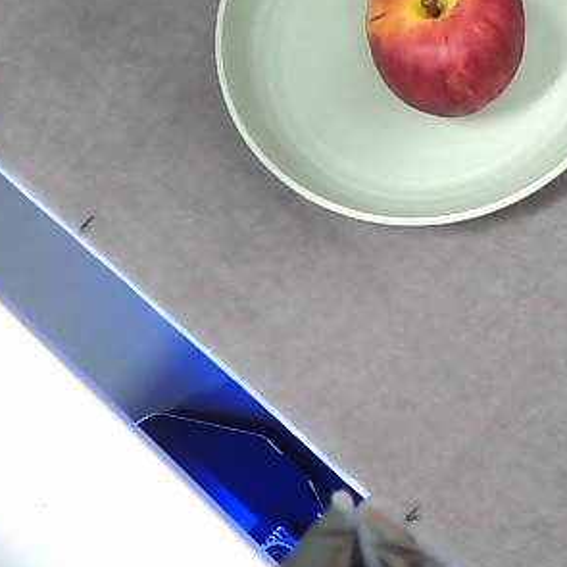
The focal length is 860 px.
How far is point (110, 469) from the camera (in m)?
0.407
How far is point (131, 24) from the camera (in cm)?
45.8
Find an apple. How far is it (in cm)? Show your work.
Position in the image: (446, 14)
Opposite edges: (368, 23), (523, 23)
Apparent span = 523 - 368 = 155 px
Real span ≈ 6.6 cm
Depth = focal length × real span / apparent span = 860 × 6.6 / 155 = 36.6 cm
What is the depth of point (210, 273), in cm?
42.4
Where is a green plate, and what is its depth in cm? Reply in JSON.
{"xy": [314, 110], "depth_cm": 43.3}
